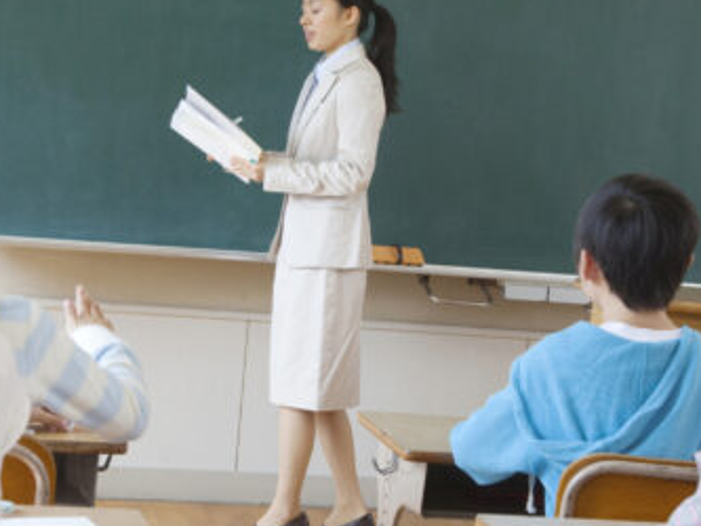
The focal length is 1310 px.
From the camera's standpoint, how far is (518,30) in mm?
4816

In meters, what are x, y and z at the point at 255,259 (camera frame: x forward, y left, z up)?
(4.65, 0.34, 0.01)

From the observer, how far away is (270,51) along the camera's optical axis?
4632mm

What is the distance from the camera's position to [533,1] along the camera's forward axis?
4817 mm

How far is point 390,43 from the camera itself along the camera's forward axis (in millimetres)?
4242

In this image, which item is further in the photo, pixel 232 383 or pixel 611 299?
pixel 232 383

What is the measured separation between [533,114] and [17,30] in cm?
186

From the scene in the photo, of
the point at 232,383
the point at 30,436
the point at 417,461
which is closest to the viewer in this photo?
the point at 30,436

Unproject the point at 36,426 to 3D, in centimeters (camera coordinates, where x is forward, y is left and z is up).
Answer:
(238, 58, -30)

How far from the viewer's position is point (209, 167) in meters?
4.63

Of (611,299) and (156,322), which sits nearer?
(611,299)

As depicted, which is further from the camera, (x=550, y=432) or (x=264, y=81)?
(x=264, y=81)

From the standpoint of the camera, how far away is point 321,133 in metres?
4.20

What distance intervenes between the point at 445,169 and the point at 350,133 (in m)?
0.78

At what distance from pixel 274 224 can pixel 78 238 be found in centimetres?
70

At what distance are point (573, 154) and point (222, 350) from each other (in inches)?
58.3

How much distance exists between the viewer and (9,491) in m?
1.99

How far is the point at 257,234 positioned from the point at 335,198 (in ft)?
2.09

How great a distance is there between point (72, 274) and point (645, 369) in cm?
291

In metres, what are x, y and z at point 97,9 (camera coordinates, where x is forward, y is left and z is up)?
(4.47, 0.86, 0.87)

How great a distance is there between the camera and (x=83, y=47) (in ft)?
14.7

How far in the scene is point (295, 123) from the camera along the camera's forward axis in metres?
4.29

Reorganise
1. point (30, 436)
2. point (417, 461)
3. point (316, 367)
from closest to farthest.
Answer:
point (30, 436) < point (417, 461) < point (316, 367)
